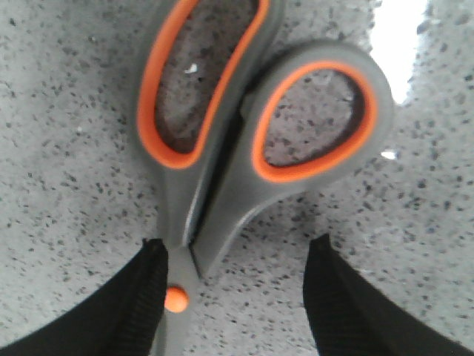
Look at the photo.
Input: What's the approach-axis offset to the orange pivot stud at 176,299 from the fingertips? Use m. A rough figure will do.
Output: ~0.01m
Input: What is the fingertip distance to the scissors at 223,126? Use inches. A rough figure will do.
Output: ~2in
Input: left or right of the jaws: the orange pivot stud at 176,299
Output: left
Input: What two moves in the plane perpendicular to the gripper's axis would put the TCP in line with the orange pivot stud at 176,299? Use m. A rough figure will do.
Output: left 0.02m, down 0.02m
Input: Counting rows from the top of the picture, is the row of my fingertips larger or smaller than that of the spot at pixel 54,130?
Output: larger
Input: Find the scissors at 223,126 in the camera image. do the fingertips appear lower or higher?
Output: lower
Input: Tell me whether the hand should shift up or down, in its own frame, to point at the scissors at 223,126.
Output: up
